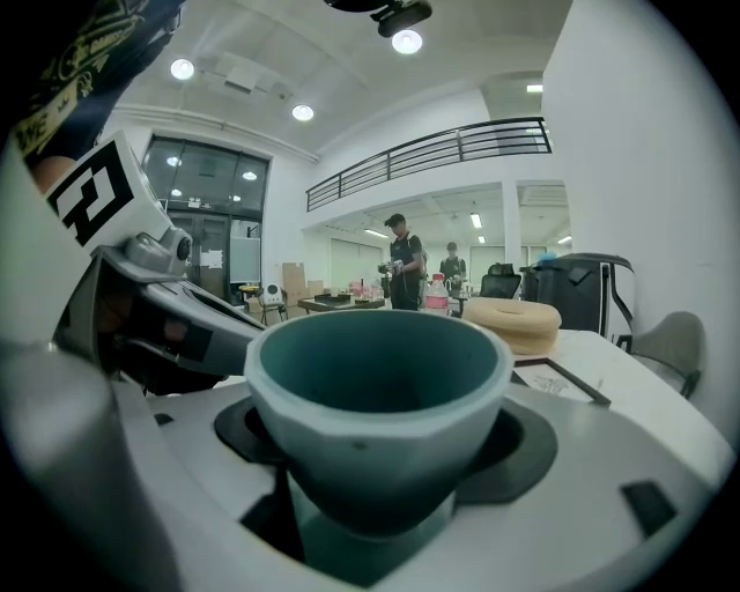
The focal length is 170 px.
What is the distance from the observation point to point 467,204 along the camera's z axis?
10.283 feet

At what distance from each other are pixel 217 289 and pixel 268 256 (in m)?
1.714

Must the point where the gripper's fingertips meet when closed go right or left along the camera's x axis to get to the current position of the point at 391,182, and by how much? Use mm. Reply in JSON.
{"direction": "right", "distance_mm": 353}

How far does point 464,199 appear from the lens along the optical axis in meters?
2.950

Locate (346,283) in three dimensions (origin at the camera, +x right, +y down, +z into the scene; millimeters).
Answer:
(-1189, -397, 7330)

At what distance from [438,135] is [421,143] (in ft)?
1.271

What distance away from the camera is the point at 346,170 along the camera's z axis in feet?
13.286

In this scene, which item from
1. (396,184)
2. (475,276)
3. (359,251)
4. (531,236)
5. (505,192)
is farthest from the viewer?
(359,251)

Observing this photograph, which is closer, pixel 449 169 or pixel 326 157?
pixel 449 169

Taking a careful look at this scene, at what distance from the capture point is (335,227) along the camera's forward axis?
224.75 inches

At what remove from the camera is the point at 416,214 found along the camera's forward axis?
4.001 meters

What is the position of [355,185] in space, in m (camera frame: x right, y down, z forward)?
(-0.461, -2.636, 3.871)

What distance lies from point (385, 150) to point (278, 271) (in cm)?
437.4

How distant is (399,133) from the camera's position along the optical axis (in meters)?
3.105

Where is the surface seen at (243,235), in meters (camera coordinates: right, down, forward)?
(-3.776, -1.672, 4.216)

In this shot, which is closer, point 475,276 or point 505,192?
point 505,192

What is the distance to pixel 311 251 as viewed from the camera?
18.901 feet

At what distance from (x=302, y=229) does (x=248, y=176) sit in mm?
2378

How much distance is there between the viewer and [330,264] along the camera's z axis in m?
6.504

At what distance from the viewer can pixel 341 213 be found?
4159mm

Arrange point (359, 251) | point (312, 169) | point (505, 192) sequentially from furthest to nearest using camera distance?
point (359, 251)
point (312, 169)
point (505, 192)

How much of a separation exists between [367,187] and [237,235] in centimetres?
381.0

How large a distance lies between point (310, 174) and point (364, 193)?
3.096 metres

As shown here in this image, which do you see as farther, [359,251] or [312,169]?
[359,251]

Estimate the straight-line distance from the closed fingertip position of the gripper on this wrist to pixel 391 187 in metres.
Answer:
3.804

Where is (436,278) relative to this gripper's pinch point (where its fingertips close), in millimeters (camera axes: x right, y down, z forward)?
(177, -94, 354)
